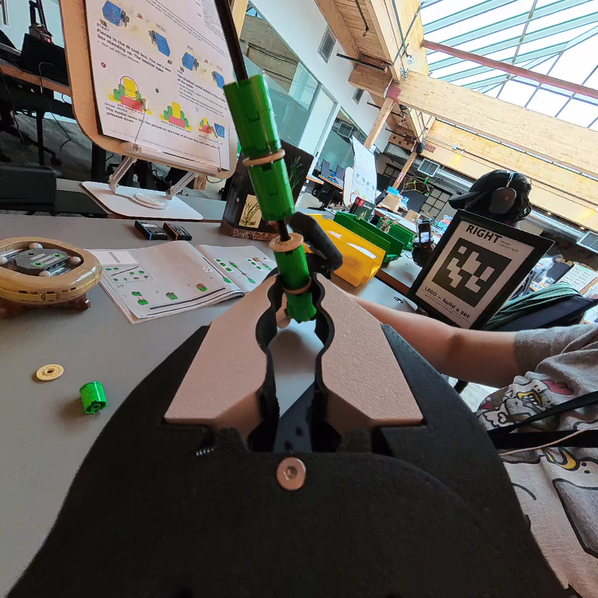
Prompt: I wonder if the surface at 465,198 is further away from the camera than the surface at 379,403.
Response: Yes

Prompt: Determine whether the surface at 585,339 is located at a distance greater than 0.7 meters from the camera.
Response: No

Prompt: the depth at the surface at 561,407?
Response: About 0.29 meters

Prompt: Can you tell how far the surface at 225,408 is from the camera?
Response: About 0.07 meters

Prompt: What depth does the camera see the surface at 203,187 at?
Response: About 3.36 meters

